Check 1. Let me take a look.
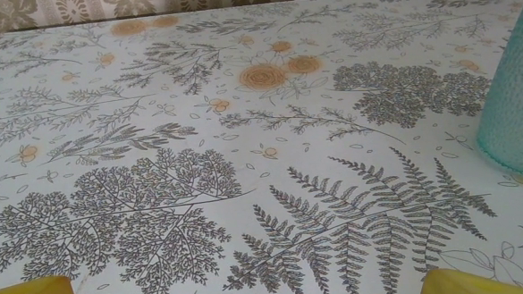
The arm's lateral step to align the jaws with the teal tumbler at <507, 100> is 15 cm right.
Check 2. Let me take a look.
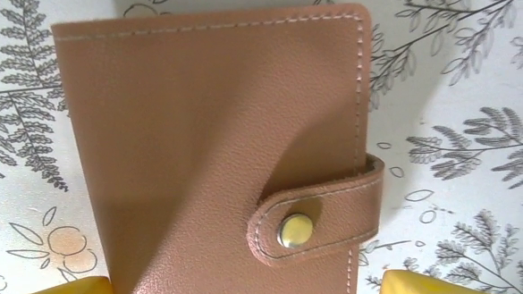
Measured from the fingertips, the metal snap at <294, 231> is 2 cm away.
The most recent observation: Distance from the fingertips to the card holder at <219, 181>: 3 cm.
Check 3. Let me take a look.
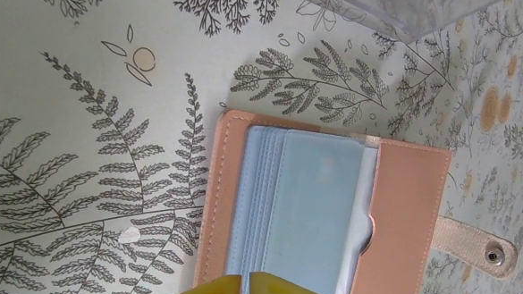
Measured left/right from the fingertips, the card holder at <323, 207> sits 4 cm right.
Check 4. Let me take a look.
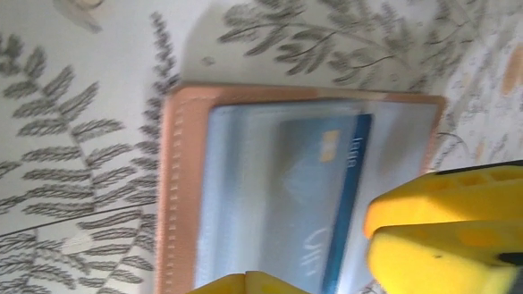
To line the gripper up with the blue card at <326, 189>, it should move 3 cm right and 0 cm up.
